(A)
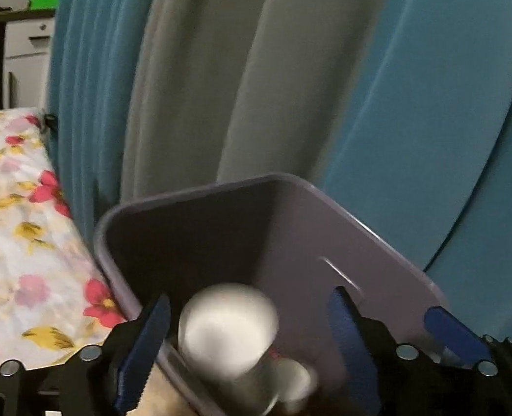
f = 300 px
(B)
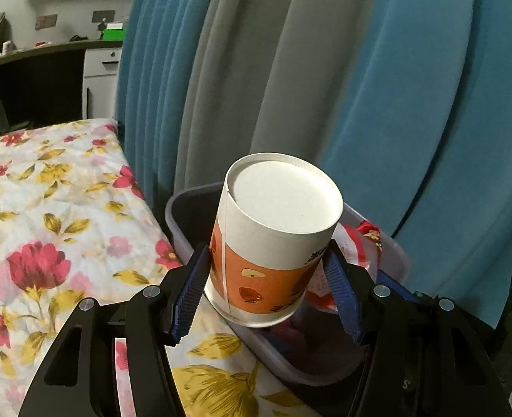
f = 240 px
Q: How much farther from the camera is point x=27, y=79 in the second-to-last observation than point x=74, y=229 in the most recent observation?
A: 25.4 inches
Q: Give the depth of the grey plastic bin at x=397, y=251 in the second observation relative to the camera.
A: 10.6 inches
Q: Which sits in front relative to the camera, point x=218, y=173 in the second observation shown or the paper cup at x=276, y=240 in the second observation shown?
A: The paper cup at x=276, y=240 in the second observation shown
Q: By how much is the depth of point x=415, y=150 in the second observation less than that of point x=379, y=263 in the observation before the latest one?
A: 2.0 inches
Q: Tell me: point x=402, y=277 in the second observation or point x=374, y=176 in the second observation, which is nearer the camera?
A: Point x=402, y=277 in the second observation
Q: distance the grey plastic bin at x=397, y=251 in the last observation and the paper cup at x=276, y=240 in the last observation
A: 10.3 inches
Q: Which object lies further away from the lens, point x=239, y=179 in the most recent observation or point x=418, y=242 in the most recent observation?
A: Point x=418, y=242 in the most recent observation
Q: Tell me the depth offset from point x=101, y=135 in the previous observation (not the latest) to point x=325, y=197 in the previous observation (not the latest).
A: -5.6 inches
